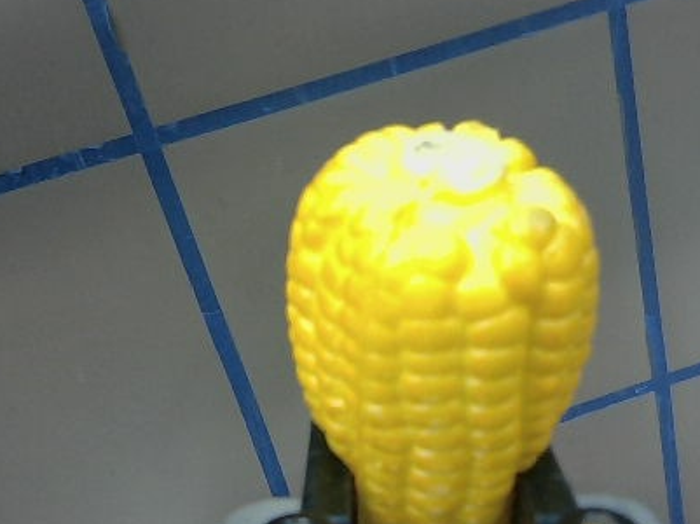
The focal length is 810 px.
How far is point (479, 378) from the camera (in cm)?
11.2
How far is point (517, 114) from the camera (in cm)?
40.9
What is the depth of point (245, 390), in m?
0.433
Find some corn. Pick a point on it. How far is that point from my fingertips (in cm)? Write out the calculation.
Where the fingertips would meet: at (421, 462), depth ≈ 16.0 cm
Corn: at (446, 257), depth ≈ 10.7 cm
Forward = object depth - fingertip depth = 10.7 - 16.0 = -5.3 cm
Right of the fingertips ≈ -0.1 cm
Down from the fingertips ≈ -4.7 cm
Straight-line distance = sqrt(forward^2 + right^2 + down^2) = sqrt((-5.3)^2 + (-0.1)^2 + (-4.7)^2) = 7.1 cm
